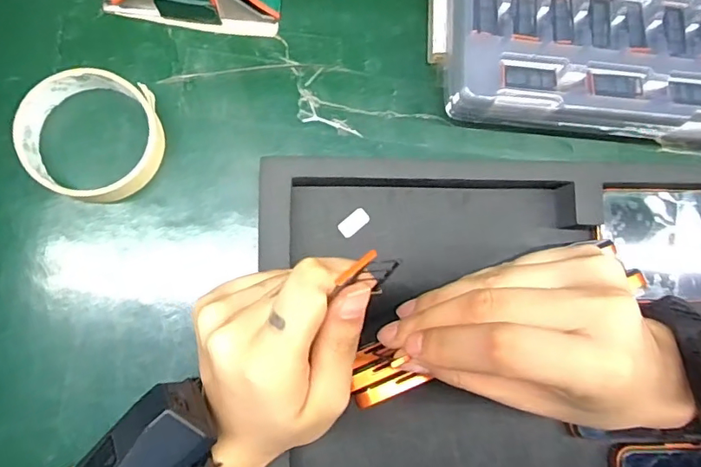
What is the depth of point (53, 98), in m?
0.30
